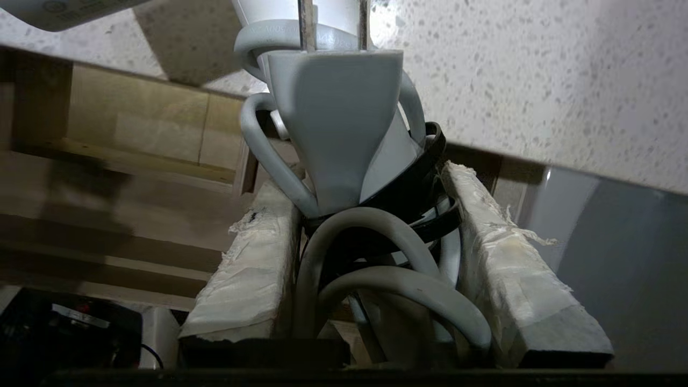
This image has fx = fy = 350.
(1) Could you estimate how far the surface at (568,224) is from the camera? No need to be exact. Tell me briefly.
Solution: Its depth is about 482 mm.
